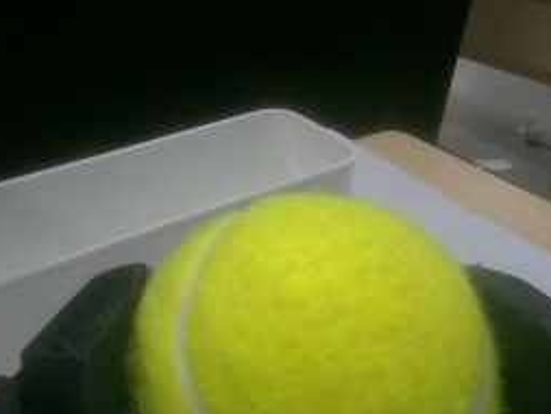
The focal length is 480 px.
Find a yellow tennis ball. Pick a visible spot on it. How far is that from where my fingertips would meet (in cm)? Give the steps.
Where the fingertips would meet: pixel (295, 288), depth ≈ 11.2 cm
Yellow tennis ball: pixel (312, 356), depth ≈ 6.6 cm
Forward = object depth - fingertip depth = 6.6 - 11.2 = -4.6 cm
Right of the fingertips ≈ -0.1 cm
Down from the fingertips ≈ 0.7 cm
Distance = sqrt(forward^2 + right^2 + down^2) = sqrt((-4.6)^2 + (-0.1)^2 + 0.7^2) = 4.7 cm
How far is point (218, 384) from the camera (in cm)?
6.8
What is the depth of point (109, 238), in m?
0.316
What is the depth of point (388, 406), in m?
0.066
